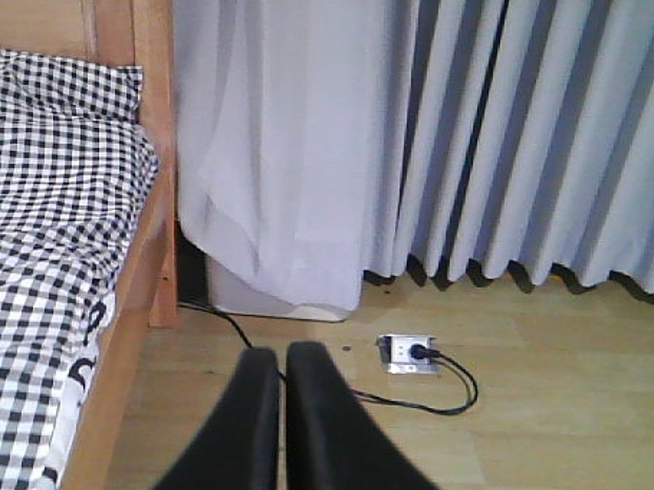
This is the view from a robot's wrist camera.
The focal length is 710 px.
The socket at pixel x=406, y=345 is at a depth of 158 cm.
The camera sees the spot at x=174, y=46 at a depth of 133 cm.
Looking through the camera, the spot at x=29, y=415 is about 62 cm away.
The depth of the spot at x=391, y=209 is 166 cm.
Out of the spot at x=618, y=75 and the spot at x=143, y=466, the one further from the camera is the spot at x=618, y=75.
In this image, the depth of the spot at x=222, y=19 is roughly 135 cm.
